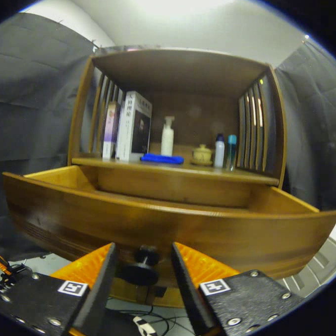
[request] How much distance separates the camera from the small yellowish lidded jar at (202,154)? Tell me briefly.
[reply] Roughly 0.57 m.
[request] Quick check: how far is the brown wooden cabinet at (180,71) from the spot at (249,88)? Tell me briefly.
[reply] ~0.27 m
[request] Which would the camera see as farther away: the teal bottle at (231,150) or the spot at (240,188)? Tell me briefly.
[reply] Probably the teal bottle at (231,150).
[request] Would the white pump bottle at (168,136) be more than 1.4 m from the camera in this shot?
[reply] No.
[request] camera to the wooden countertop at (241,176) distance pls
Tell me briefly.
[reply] Close to 0.35 m.
